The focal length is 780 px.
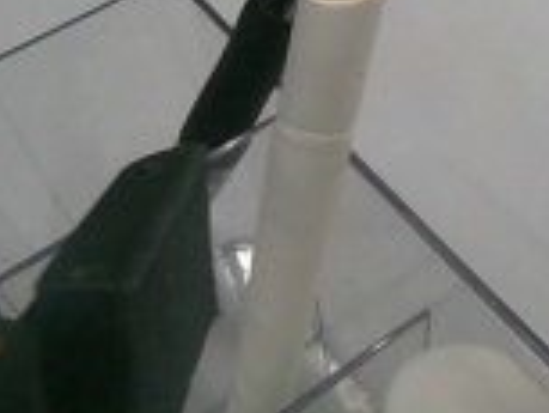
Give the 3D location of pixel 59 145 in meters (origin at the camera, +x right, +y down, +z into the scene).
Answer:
(-0.046, -0.013, 0.173)

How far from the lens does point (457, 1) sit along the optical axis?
291mm

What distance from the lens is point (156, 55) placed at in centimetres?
17.2

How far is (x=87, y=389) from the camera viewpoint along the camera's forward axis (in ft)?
0.240

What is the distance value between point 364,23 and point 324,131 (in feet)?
0.060

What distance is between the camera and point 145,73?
0.174 meters

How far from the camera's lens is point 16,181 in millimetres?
170

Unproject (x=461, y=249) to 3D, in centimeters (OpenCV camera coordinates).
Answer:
(5.6, 1.3, 23.2)

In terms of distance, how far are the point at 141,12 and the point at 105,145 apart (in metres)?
0.033

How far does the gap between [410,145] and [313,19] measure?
15.5cm

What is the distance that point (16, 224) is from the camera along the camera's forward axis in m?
0.173

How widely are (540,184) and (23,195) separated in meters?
0.153

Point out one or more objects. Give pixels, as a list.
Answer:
- white pen (317, 159)
- black pen (249, 52)
- clear organizer (19, 109)

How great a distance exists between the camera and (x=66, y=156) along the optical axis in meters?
0.176

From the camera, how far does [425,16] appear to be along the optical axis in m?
0.289
